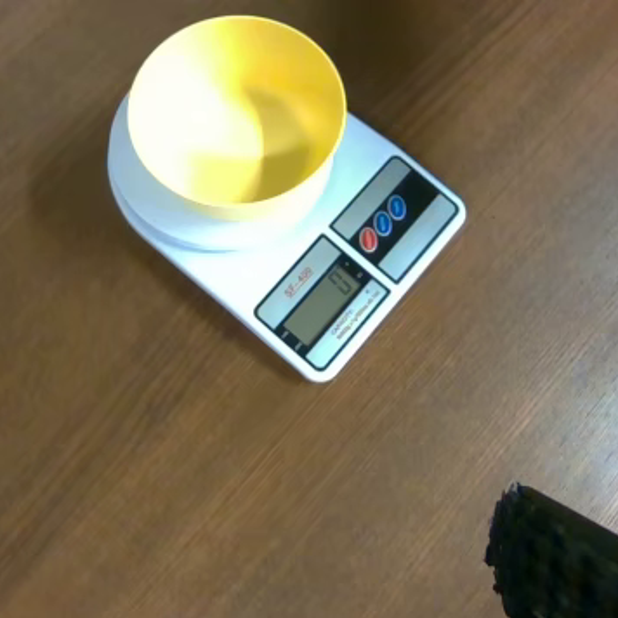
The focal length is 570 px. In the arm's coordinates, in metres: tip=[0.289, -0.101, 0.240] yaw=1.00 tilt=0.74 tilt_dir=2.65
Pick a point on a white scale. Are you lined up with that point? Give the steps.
White scale: at (311, 269)
Going straight down, the gripper lands at: (269, 488)
Gap right in the image ≈ 0.028 m
Gap up in the image ≈ 0.130 m
Image right, in the arm's axes = (cos(yaw), sin(yaw)) = (cos(1.00), sin(1.00)) = (0.540, 0.841)
Image up, in the arm's axes = (-sin(yaw), cos(yaw)) = (-0.841, 0.540)
Move = gap right * image right + gap up * image up = 0.028 * (0.540, 0.841) + 0.130 * (-0.841, 0.540) = (-0.094, 0.094) m
Goal = tip + move = (0.289, -0.101) + (-0.094, 0.094) = (0.195, -0.007) m
Distance to move = sqrt((-0.094)^2 + 0.094^2) = 0.133 m
Lined up (within 0.02 m)? 0.133 >= 0.02, so no
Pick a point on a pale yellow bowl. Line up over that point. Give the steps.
Pale yellow bowl: at (236, 105)
Going straight down, the gripper lands at: (269, 488)
Gap right in the image ≈ -0.017 m
Gap up in the image ≈ 0.232 m
Image right, in the arm's axes = (cos(yaw), sin(yaw)) = (cos(1.00), sin(1.00)) = (0.540, 0.841)
Image up, in the arm's axes = (-sin(yaw), cos(yaw)) = (-0.841, 0.540)
Move = gap right * image right + gap up * image up = -0.017 * (0.540, 0.841) + 0.232 * (-0.841, 0.540) = (-0.204, 0.111) m
Goal = tip + move = (0.289, -0.101) + (-0.204, 0.111) = (0.085, 0.010) m
Distance to move = sqrt((-0.204)^2 + 0.111^2) = 0.232 m
Lined up before moving (within 0.02 m)? 0.232 >= 0.02, so no
